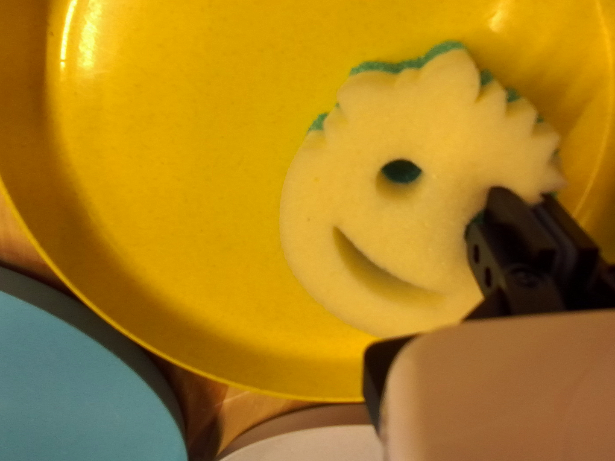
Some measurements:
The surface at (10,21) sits 6 inches from the camera.
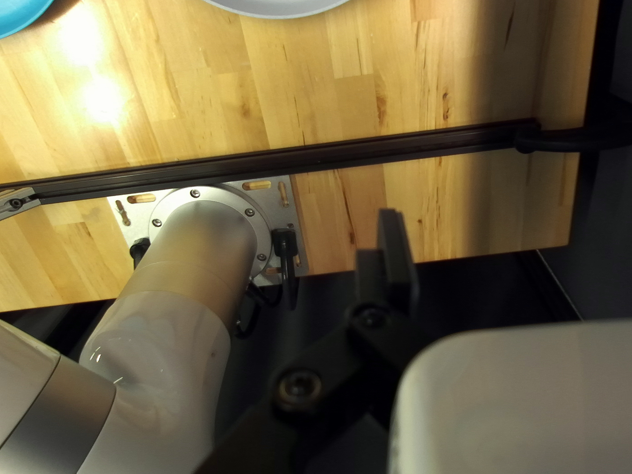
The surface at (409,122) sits 17 inches from the camera.
